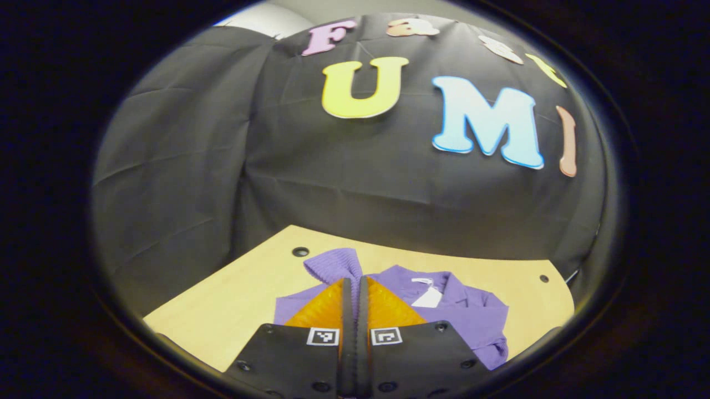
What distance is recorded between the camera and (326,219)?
71.0 cm

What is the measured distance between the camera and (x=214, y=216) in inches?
30.91

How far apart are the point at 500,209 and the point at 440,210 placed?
0.735 ft

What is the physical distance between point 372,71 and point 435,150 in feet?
1.457

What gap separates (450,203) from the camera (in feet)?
1.682

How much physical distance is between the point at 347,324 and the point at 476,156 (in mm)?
588

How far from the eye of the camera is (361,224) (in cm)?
65.5

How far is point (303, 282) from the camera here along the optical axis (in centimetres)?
41.1

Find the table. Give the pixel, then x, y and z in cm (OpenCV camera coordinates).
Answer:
(244, 288), at (-28.3, 24.6, 34.2)

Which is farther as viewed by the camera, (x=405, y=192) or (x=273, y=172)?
(x=273, y=172)

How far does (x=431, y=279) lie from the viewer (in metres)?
0.425

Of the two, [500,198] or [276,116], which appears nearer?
[500,198]

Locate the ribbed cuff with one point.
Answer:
(333, 264)

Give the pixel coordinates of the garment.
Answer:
[471,316]

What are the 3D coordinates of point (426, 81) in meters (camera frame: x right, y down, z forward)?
(0.256, -0.493, 0.446)

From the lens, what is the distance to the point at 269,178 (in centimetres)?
77.7

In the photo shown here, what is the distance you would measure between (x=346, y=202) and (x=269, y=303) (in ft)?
1.521

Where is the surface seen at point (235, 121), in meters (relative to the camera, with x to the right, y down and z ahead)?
(-0.697, -0.552, 0.756)

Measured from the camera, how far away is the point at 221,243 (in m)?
0.832

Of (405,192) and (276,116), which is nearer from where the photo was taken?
(405,192)
